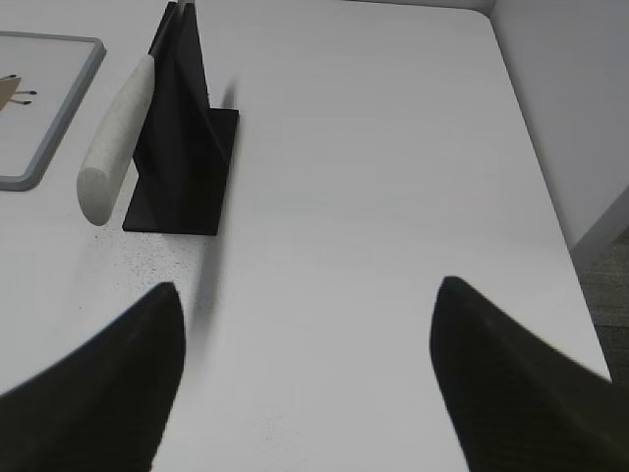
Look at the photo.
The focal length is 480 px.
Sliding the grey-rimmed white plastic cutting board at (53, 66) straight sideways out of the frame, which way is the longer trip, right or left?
Right
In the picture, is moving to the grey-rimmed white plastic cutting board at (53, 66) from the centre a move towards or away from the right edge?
Away from
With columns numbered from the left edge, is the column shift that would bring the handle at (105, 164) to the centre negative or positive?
Positive
